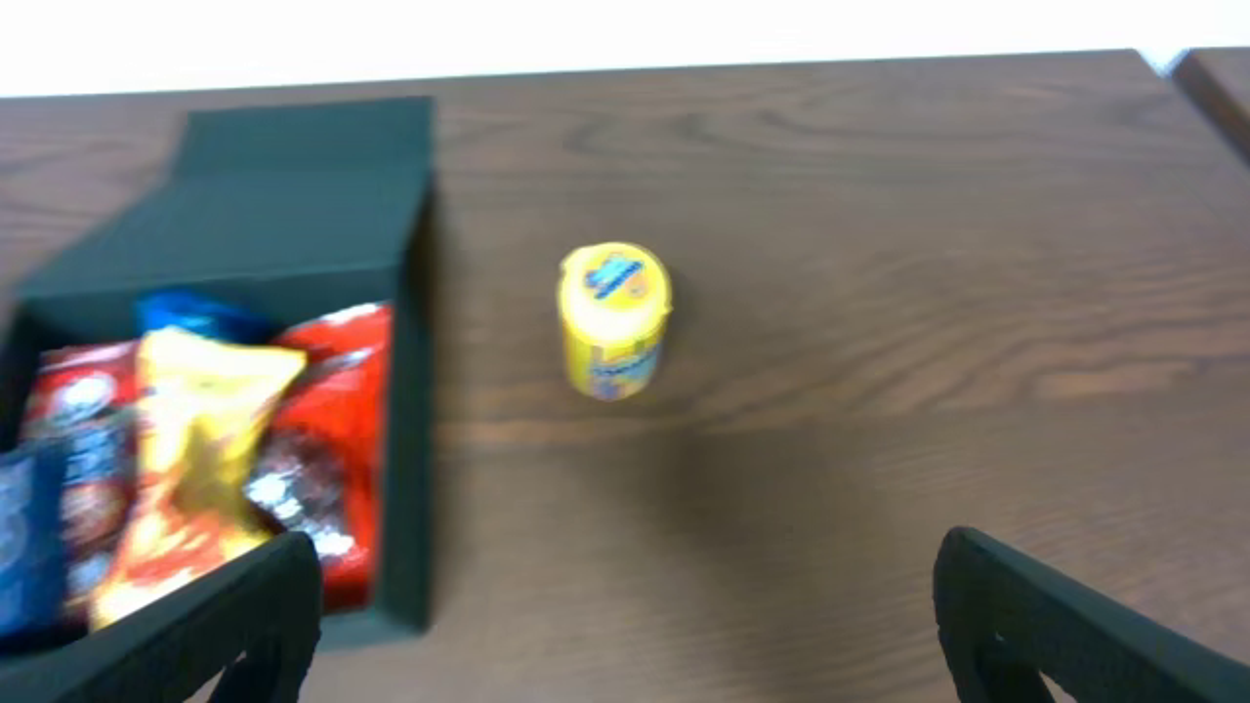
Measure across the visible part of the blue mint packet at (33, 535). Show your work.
True size: about 8.0 cm
Edge pixels: (33, 444), (33, 629)
Size in the image = 629 - 444 = 185 px
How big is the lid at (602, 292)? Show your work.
True size: about 5.7 cm
Edge pixels: (559, 292), (670, 292)
Size in the image = 670 - 559 = 111 px
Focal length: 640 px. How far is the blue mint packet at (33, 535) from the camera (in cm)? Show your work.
Depth = focal length * true size / size in the image = 640 * 8.0 / 185 = 27.7 cm
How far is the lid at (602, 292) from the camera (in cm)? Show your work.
Depth = focal length * true size / size in the image = 640 * 5.7 / 111 = 32.9 cm
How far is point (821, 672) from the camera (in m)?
0.319
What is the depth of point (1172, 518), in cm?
36.7
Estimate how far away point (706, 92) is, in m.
0.546
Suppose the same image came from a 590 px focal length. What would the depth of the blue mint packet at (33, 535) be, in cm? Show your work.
Depth = focal length * true size / size in the image = 590 * 8.0 / 185 = 25.5 cm
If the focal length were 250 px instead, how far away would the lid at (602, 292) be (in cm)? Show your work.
Depth = focal length * true size / size in the image = 250 * 5.7 / 111 = 12.8 cm
